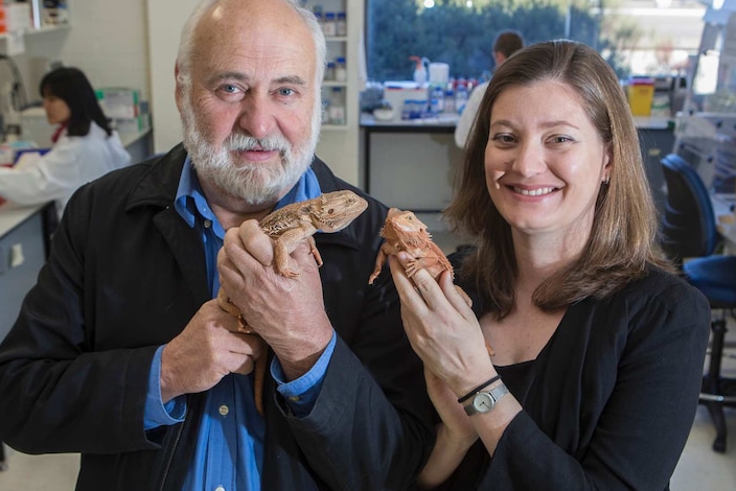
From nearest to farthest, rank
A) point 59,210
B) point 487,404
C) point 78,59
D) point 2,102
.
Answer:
point 487,404 → point 59,210 → point 2,102 → point 78,59

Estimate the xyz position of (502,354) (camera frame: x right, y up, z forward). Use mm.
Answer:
(253, -206, 1560)

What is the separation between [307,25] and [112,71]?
17.7 ft

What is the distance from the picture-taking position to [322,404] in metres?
1.31

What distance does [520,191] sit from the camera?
1.47m

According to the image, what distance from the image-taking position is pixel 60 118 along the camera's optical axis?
460 cm

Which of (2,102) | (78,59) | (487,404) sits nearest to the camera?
(487,404)

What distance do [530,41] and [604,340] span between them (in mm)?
6626

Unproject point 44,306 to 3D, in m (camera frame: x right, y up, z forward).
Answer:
(-0.59, -0.11, 1.53)

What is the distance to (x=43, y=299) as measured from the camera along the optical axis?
5.03 feet

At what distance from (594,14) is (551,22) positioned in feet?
1.31

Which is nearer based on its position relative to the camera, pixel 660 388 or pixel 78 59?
pixel 660 388

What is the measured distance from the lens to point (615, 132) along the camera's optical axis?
1505mm

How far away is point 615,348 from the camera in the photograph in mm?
1418

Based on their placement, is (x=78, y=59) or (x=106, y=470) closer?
(x=106, y=470)

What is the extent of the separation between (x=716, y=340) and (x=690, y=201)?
79 centimetres

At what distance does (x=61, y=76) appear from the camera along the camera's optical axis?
15.0ft

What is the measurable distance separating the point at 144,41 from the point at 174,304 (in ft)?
17.9

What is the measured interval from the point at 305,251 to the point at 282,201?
0.80ft

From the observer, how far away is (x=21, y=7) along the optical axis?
5245 mm

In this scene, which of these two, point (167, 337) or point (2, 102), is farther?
point (2, 102)

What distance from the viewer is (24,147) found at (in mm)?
4844

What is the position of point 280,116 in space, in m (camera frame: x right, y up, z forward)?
(-0.16, 0.24, 1.52)
